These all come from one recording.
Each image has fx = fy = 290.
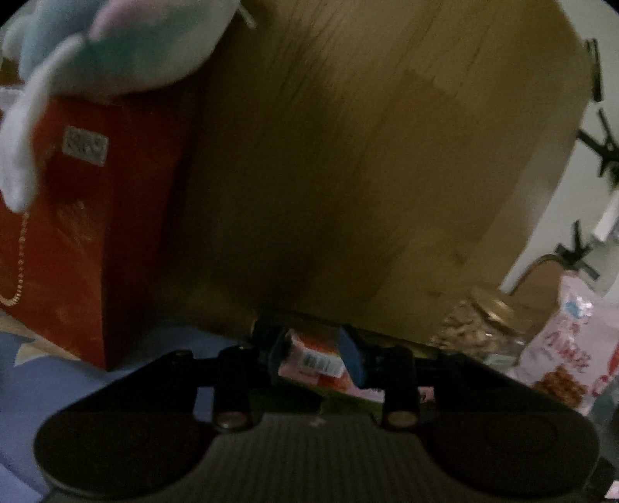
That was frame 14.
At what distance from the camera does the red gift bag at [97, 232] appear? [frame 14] 12.3 cm
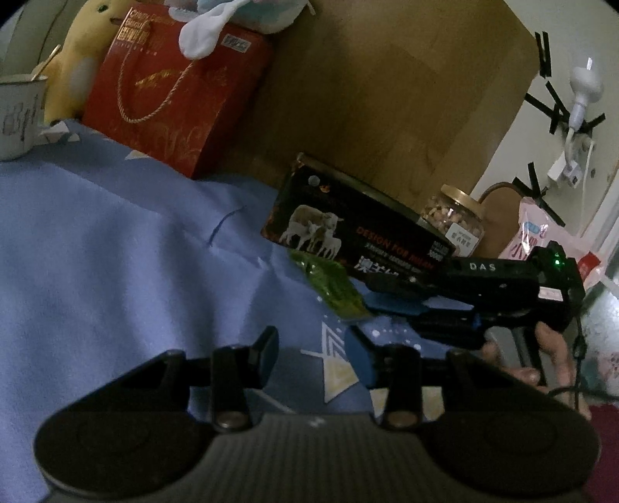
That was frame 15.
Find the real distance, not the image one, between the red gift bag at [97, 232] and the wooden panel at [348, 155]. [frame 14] 20.3 cm
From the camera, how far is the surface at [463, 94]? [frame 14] 20.9 cm
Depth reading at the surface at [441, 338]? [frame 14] 32.1 cm
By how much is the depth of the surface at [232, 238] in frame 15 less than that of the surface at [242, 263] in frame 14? 4.2 cm
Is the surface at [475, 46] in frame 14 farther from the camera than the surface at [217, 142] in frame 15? no
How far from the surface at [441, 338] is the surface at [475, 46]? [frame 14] 32.9 cm
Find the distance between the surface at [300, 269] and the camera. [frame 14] 29.1 cm
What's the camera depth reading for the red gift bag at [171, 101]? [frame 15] 26.0 cm
